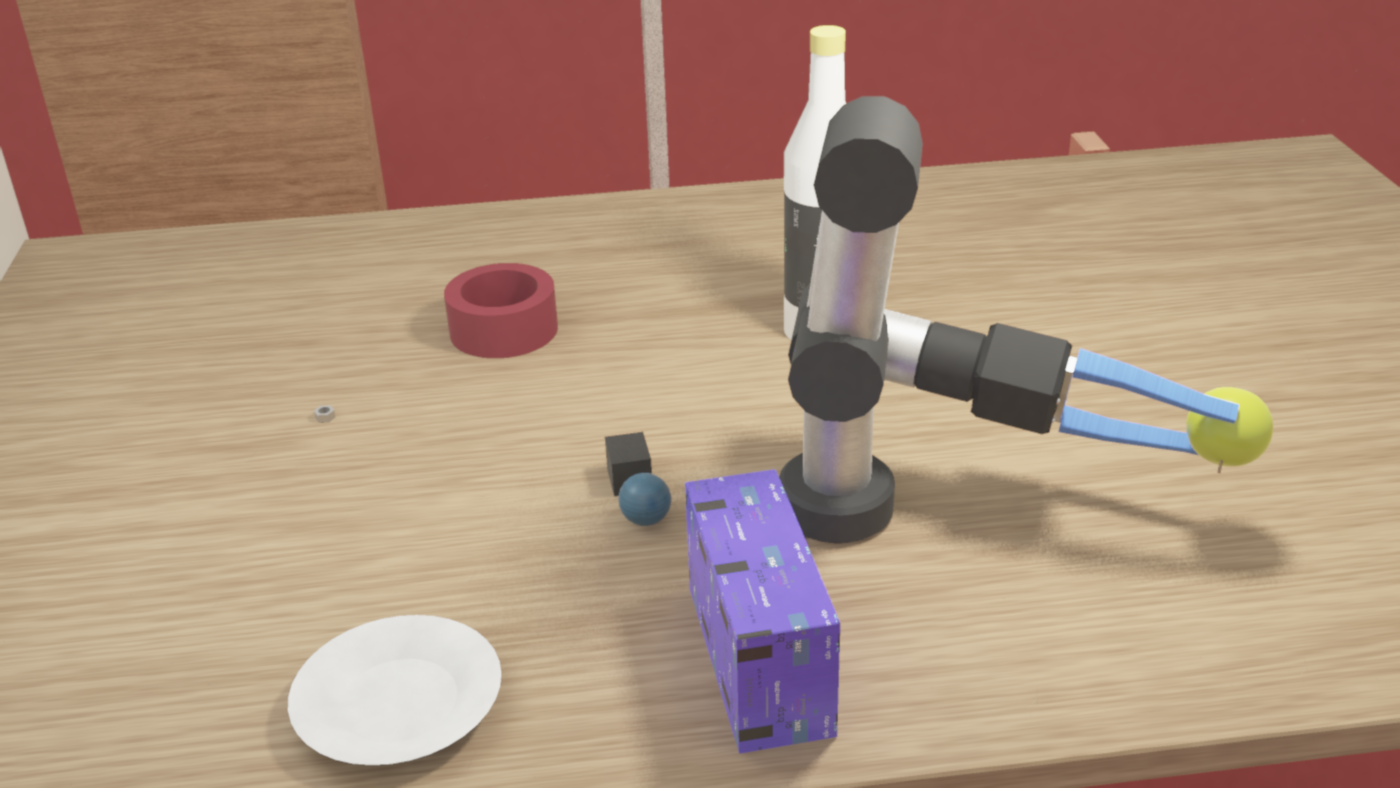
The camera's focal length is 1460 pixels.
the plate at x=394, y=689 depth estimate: 1.03 m.
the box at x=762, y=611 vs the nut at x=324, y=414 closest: The box.
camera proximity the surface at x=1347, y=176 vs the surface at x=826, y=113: The surface at x=826, y=113.
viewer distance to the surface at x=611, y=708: 1.01 m.
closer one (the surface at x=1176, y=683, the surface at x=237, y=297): The surface at x=1176, y=683.
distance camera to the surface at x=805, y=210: 1.34 m.
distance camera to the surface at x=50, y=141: 3.86 m.
